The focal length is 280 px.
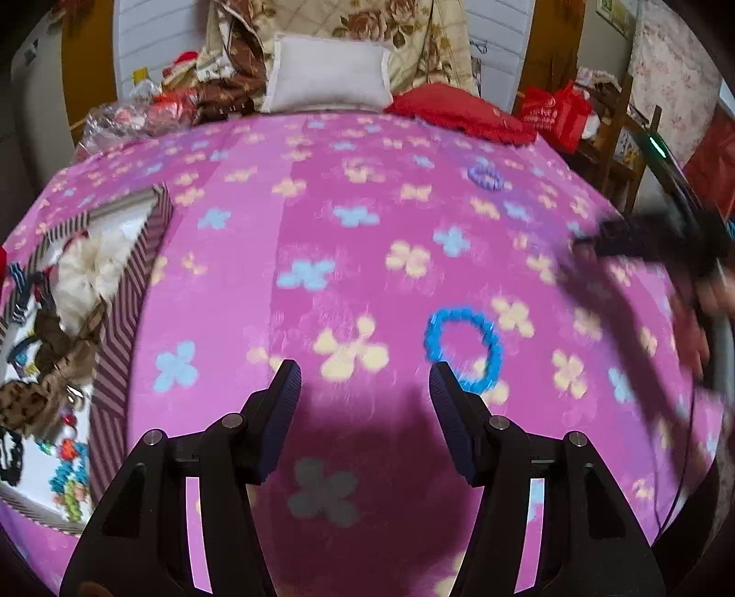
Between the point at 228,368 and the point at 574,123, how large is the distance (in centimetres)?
135.9

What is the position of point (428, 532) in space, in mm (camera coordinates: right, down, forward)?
(33, 119, 106)

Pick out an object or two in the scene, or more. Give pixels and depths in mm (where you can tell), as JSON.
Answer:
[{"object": "striped box", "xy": [131, 293], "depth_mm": 161}, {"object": "red cushion", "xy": [459, 113], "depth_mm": 563}, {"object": "blue ring-shaped hair tie", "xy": [463, 350]}, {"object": "white pillow", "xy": [328, 73], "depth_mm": 667}, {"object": "purple hair tie", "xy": [486, 177]}, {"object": "pink flowered bedspread", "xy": [349, 193], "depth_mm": 301}]

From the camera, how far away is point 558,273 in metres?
0.249

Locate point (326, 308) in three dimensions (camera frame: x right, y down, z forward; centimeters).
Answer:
(-2.6, 0.6, 19.4)

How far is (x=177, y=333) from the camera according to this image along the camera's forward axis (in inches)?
6.61

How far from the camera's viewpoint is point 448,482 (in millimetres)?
125

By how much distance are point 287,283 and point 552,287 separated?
0.800 feet

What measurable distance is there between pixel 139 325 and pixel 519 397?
0.279 meters

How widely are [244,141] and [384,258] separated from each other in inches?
15.31

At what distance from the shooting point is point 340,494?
118 mm

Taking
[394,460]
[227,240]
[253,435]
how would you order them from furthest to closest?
[227,240], [394,460], [253,435]

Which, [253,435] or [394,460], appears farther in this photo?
[394,460]

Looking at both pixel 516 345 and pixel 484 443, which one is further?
pixel 516 345

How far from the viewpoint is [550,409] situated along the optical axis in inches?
6.02

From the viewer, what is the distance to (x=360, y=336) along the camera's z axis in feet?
0.599

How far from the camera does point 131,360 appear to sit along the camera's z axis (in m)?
0.148

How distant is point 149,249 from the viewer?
20.0 cm
